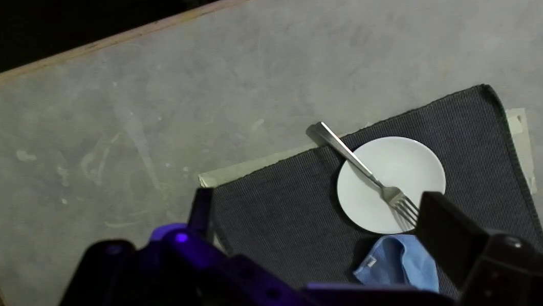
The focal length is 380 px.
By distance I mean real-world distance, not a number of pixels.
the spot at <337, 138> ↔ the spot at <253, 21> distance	19.5 centimeters
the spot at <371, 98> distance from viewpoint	51.2 centimeters
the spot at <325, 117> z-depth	52.7 centimeters
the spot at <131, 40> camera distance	52.8 centimeters
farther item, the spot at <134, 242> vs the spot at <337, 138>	the spot at <134, 242>
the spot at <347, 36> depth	49.8 centimeters
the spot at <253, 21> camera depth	50.6 centimeters
